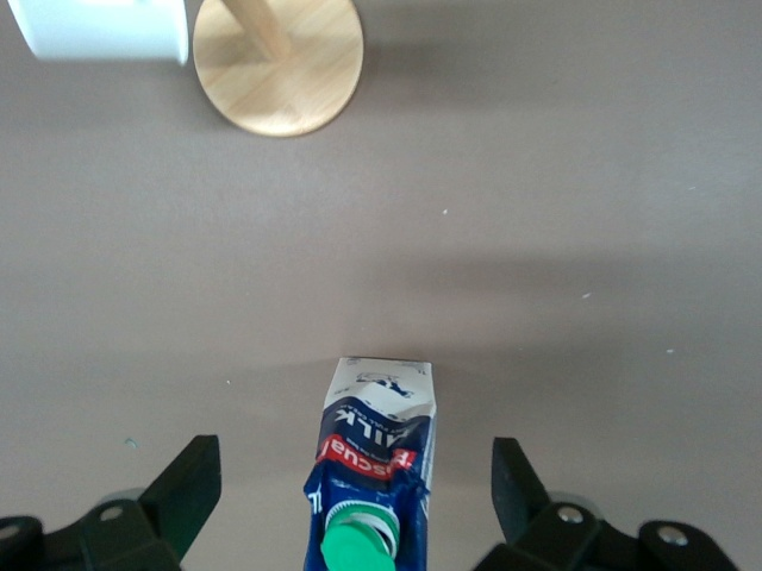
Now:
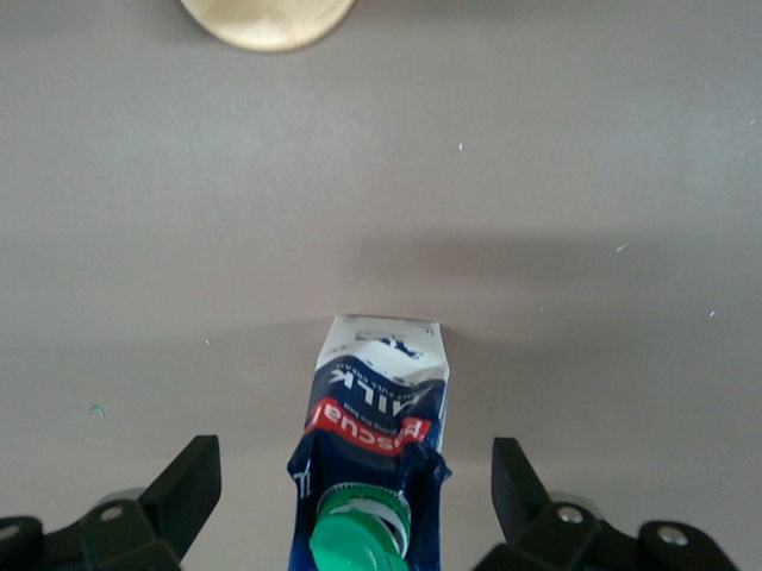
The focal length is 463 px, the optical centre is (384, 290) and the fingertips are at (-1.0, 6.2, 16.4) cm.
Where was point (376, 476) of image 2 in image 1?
[372, 496]
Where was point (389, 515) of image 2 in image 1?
[382, 526]
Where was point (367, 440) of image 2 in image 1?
[365, 467]
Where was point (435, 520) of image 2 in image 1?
[418, 530]
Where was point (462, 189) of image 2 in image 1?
[448, 246]
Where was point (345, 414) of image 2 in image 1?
[348, 447]
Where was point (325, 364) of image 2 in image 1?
[331, 404]
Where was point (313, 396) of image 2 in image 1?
[322, 432]
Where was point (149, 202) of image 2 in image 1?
[178, 261]
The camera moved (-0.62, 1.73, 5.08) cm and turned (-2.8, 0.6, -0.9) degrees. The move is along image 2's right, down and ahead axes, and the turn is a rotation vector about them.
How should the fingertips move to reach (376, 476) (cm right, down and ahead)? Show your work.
Same point in image 1: (372, 496)
Lens distortion: small, but the shift is too small to rely on once the turn is undone
Depth by eye ≈ 15.4 cm
Right of the camera = (x - centre x) * depth / focal length = (376 - 384) * 15.4 / 463 = -0.3 cm
Down from the camera = (y - centre y) * depth / focal length = (476 - 290) * 15.4 / 463 = 6.2 cm
From the fingertips = (right, down, depth) - fingertips = (-0.3, 6.2, 15.4) - (-1.0, 6.2, 16.4) = (0.7, 0.0, -1.0) cm
Between the fingers? yes
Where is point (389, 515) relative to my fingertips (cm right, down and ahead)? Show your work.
Same point in image 1: (382, 526)
Lens distortion: small
Without the rotation = (382, 526) rotated by (2.8, -0.6, 0.9) degrees = (374, 498)
Parallax in y = 498 - 515 = -17 px
Pixels from centre = 498 - 290 = 208 px
Depth = (focal length * move down - pixels from centre * move ahead) / parallax = (463 * 1.73 - 208 * 5.08) / (-17) = (800.99 - 1056.64) / (-17) = -255.65 / (-17) = 15.0 cm
Right of the camera = (x - centre x) * depth / focal length = (389 - 384) * 15.0 / 463 = 0.2 cm
Down from the camera = (y - centre y) * depth / focal length = (515 - 290) * 15.0 / 463 = 7.3 cm
From the fingertips = (right, down, depth) - fingertips = (0.2, 7.3, 15.0) - (-1.0, 6.2, 16.4) = (1.2, 1.1, -1.4) cm
Between the fingers? maybe
